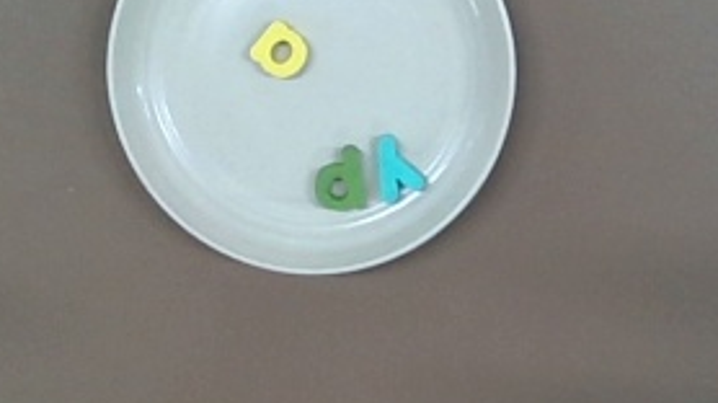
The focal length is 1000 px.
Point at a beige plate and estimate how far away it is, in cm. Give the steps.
Location: (225, 140)
Opposite edges: (107, 71), (517, 71)
Size in the image = 517 - 107 = 410 px
Physical size: about 20.1 cm
Depth = focal length * physical size / size in the image = 1000 * 20.1 / 410 = 49.0 cm
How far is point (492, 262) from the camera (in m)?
0.527
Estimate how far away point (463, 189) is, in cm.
50.0
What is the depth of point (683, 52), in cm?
50.1
